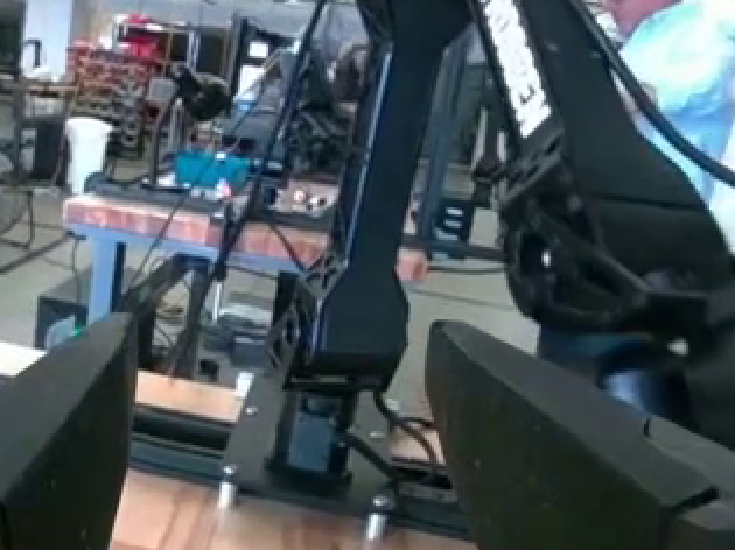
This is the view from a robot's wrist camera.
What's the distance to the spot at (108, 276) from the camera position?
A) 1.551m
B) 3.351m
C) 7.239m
A) 1.551m
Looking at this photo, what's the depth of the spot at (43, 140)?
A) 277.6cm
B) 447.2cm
B) 447.2cm
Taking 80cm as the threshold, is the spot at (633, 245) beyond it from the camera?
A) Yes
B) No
B) No
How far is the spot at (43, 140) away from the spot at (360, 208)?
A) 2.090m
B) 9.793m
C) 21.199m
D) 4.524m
D) 4.524m
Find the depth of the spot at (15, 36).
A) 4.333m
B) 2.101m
A) 4.333m
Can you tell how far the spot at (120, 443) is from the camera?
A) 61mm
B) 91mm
B) 91mm
